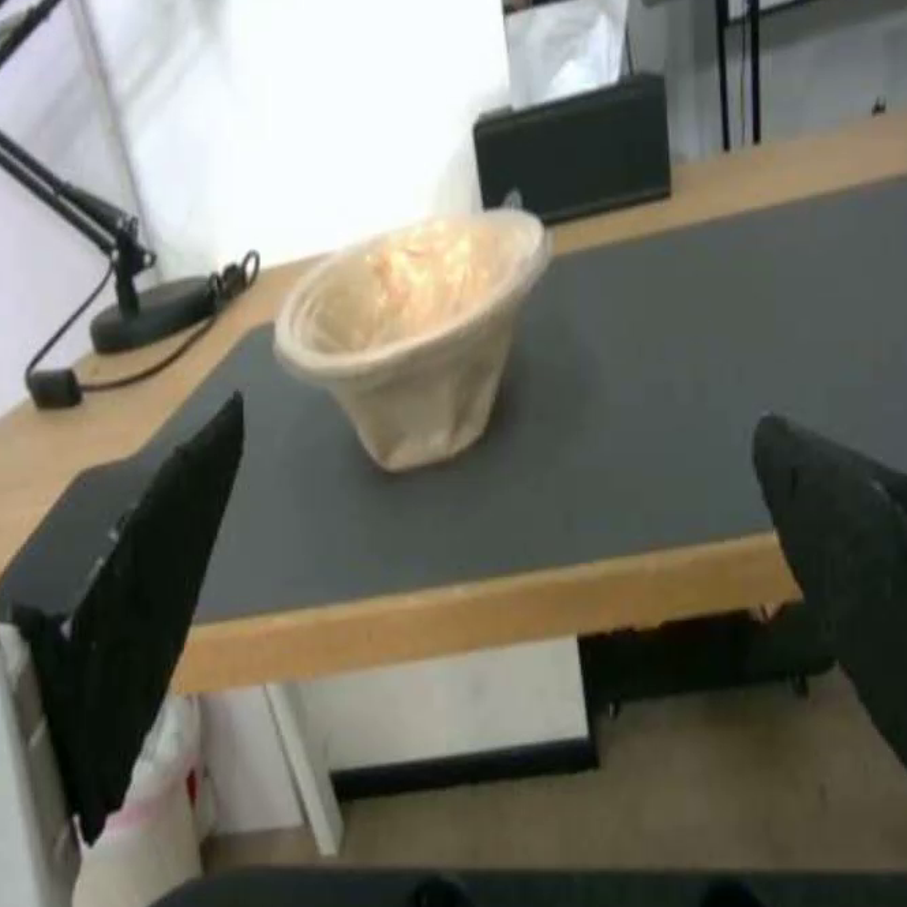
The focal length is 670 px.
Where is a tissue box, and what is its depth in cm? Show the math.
Pixel: (589, 153)
Endpoints: (479, 176), (667, 132)
Apparent span = sqrt((667 - 479)^2 + (176 - 132)^2) = 193 px
Actual span: about 19.0 cm
Distance = focal length * actual span / apparent span = 670 * 19.0 / 193 = 66.0 cm
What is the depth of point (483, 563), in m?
0.289
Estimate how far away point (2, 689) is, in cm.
6.9
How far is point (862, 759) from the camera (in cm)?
105.3
